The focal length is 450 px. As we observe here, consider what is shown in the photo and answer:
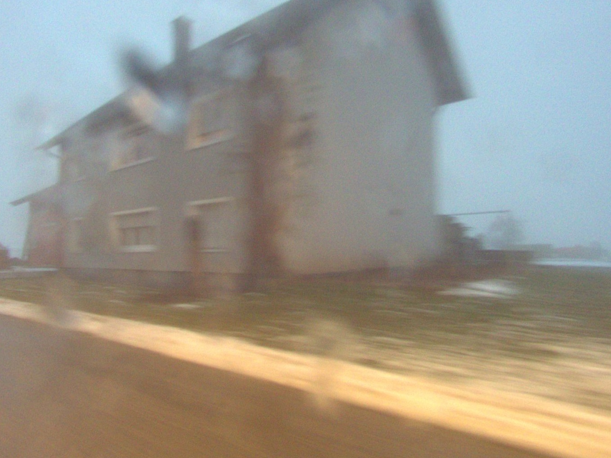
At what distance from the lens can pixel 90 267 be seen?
15573mm

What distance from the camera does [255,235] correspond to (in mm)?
10356

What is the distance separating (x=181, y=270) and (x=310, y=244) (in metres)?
3.70

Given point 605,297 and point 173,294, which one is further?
point 173,294

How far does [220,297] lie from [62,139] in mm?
11552

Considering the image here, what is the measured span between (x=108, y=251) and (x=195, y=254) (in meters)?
4.79

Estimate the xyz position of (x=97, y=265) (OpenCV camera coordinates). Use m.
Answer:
(-7.39, 1.27, 15.21)

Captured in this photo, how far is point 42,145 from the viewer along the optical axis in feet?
55.5

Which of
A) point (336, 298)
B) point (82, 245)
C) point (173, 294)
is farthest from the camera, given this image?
point (82, 245)

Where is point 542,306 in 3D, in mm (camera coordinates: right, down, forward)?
(3503, 1124, 7156)

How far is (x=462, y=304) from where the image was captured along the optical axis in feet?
23.8

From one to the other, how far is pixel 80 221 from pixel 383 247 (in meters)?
11.5

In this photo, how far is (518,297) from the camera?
309 inches

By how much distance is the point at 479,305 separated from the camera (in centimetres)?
715

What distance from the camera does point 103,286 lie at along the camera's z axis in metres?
12.1

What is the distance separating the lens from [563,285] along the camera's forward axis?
33.0 ft

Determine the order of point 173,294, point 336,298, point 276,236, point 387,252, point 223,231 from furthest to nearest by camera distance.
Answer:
1. point 387,252
2. point 223,231
3. point 276,236
4. point 173,294
5. point 336,298

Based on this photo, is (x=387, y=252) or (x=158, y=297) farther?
(x=387, y=252)

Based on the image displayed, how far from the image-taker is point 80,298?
965 centimetres

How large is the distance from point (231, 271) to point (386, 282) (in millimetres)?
4105

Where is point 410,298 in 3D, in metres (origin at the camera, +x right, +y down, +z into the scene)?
(1.69, 1.10, 7.56)

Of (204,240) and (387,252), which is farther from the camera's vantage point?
(387,252)

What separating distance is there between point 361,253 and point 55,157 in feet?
42.0
